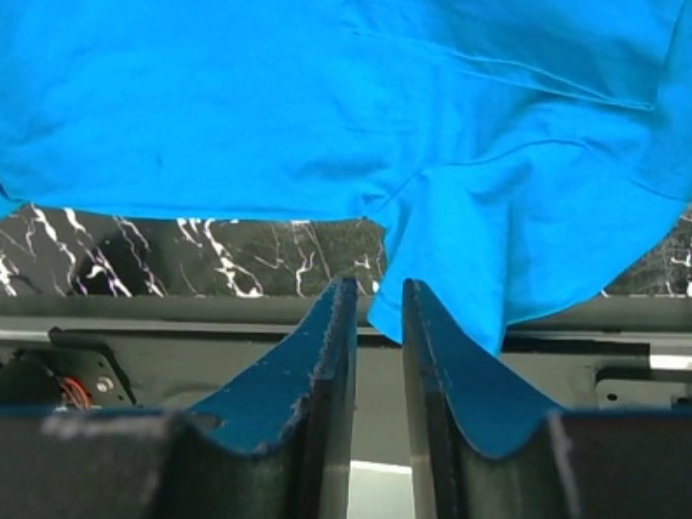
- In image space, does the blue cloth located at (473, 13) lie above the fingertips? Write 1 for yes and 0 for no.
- 1.
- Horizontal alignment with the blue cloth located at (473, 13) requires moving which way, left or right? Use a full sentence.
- With respect to the fingers, the blue cloth is located on the right.
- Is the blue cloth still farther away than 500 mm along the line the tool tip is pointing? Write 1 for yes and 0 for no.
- 0
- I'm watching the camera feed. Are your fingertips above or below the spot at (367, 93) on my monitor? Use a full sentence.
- In the image, the fingertips are below the spot at (367, 93).
